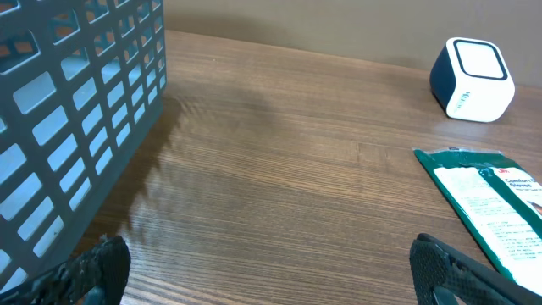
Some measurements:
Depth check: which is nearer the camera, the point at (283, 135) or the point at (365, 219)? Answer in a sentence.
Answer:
Of the point at (365, 219) and the point at (283, 135), the one nearer the lens is the point at (365, 219).
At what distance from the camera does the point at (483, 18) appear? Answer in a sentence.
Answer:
The point at (483, 18) has a depth from the camera of 49.0cm.
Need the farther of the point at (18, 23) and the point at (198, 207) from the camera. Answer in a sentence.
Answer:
Between the point at (18, 23) and the point at (198, 207), the more distant from the lens is the point at (198, 207).
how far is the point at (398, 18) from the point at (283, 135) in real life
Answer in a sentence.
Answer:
The point at (283, 135) and the point at (398, 18) sit about 35.1cm from each other.
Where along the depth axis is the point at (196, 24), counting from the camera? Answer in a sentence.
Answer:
Relative to the camera, the point at (196, 24) sits at a depth of 58.3cm.
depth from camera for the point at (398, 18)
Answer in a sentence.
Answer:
In camera coordinates, the point at (398, 18) has a depth of 51.3cm.
